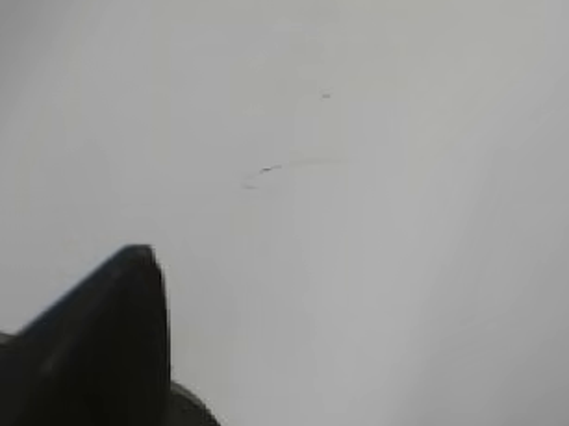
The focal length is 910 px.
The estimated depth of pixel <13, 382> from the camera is 3.6 inches.
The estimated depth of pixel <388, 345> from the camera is 14.4 inches.
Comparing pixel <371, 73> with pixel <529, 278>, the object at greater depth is pixel <371, 73>.
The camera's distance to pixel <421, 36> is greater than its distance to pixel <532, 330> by 3.1 inches.
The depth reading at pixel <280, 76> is 17.1 inches.
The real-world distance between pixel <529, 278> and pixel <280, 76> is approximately 6.0 inches.
